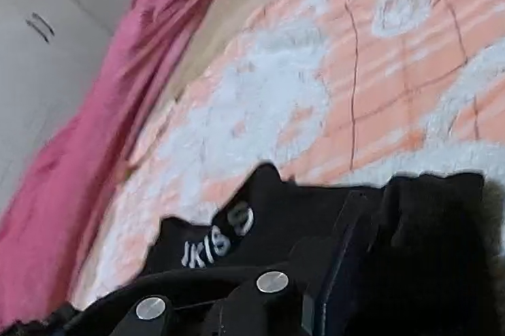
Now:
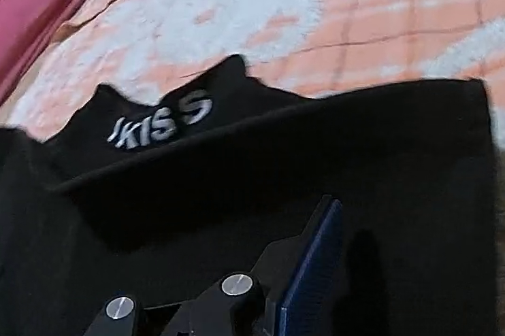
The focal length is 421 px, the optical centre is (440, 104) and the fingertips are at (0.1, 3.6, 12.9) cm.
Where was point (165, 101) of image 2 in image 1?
[216, 220]
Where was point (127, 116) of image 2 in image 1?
[191, 239]
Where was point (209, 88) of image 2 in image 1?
[249, 199]
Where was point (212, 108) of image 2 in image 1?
[255, 216]
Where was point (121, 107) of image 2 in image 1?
[185, 232]
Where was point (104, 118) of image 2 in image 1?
[174, 245]
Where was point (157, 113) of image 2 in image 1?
[212, 232]
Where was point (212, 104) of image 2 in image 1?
[253, 213]
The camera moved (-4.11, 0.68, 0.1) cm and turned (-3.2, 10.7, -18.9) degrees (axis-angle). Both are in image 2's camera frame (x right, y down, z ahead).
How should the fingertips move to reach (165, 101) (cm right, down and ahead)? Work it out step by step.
In image 1: (216, 220)
Lens distortion: significant, but it mostly cancels in the depth
Without the rotation = (216, 220) rotated by (3.2, -10.7, 18.9) degrees = (80, 107)
Disparity in x = 80 - 165 = -85 px
Pixels from centre = 80 - 440 = -360 px
Depth = (focal length * move right - pixels from centre * move ahead) / disparity = (421 * (-4.11) - (-360) * 0.1) / (-85) = (-1730.31 - (-36)) / (-85) = -1694.31 / (-85) = 19.9 cm
Right of the camera: about -15.4 cm
Down from the camera: about -0.2 cm
Offset = (right, down, depth) - fingertips = (-15.4, -0.2, 19.9) - (0.1, 3.6, 12.9) = (-15.5, -3.8, 7.0) cm
Between the fingers? no
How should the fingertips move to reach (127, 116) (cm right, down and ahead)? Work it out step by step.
In image 1: (191, 239)
Lens distortion: too large to triangulate
Depth by eye: about 22.1 cm
Right of the camera: about -20.7 cm
Down from the camera: about 0.8 cm
Offset = (right, down, depth) - fingertips = (-20.7, 0.8, 22.1) - (0.1, 3.6, 12.9) = (-20.8, -2.8, 9.2) cm
Between the fingers? no
